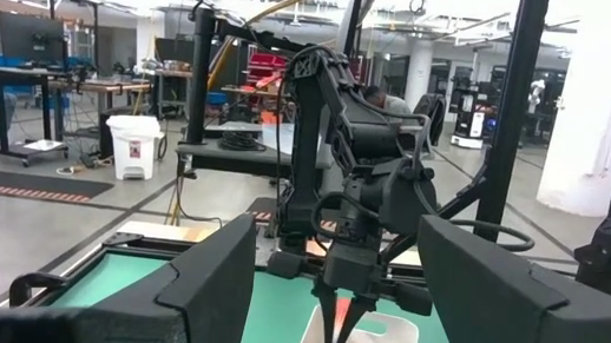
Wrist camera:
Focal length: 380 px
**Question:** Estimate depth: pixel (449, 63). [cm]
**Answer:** ~526.5 centimetres

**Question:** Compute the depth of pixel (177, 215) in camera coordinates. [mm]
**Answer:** ~1258 millimetres

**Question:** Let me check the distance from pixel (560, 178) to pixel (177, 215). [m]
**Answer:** ~4.108 metres

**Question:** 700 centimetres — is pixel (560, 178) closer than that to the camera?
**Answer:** yes

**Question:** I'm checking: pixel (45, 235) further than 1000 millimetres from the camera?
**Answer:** yes

